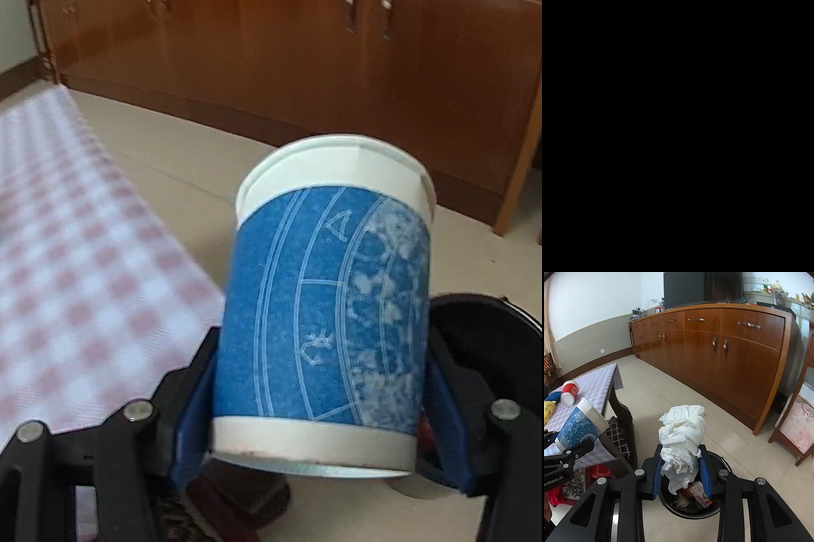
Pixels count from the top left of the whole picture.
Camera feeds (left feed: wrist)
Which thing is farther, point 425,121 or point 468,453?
point 425,121

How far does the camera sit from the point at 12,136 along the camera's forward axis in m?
0.365

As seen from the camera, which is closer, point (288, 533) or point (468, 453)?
point (468, 453)

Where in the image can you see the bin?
(520, 363)

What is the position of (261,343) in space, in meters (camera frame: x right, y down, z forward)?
(-0.002, 0.016, 0.086)

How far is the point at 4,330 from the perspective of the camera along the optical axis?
0.592 feet

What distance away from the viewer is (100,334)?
0.576 ft

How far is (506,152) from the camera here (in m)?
0.690

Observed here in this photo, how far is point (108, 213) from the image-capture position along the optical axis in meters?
0.240

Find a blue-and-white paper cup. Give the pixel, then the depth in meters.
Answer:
(330, 304), 0.084 meters

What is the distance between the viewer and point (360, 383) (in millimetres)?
77

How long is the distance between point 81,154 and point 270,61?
31.18 inches

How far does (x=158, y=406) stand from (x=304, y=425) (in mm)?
34

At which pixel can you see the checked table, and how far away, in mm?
(34,311), 188 mm

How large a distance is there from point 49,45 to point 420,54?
2078 millimetres

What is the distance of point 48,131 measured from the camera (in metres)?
0.355

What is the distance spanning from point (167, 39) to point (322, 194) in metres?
1.312

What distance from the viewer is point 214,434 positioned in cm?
8.9

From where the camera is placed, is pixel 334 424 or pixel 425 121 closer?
pixel 334 424

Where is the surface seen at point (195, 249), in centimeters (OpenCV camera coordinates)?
(-17.3, -4.7, 87.7)
